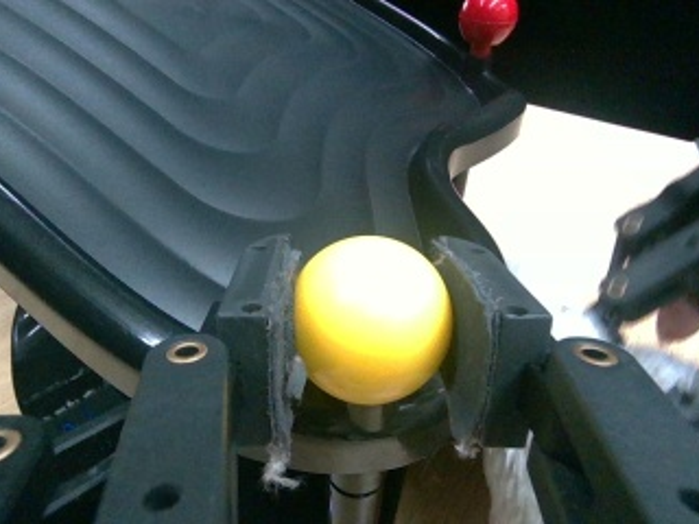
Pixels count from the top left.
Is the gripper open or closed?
Partly open, with the ball between its jaws

Is pixel [536, 324] nearer the camera than pixel [105, 304] is? (yes/no)
Yes

please estimate depth for the yellow ball knob @ [372, 317]
Give it in centimeters. Leave out the unit.
8.4

Depth of pixel [606, 180] from the viewer (centimeters)? Leave out the unit.
42.3

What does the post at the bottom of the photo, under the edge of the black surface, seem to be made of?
Shiny metal

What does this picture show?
Two dark gripper jaws are positioned on either side of a shiny yellow ball at the end of a black surface with wavy ridges, with a red ball-shaped knob further back.

